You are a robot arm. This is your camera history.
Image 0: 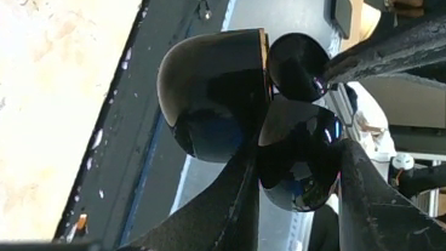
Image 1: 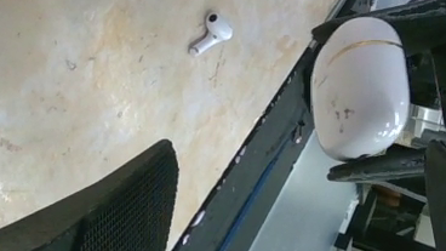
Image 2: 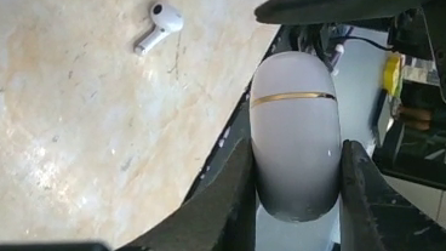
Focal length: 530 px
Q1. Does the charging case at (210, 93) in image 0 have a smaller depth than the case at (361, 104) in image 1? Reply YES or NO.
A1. YES

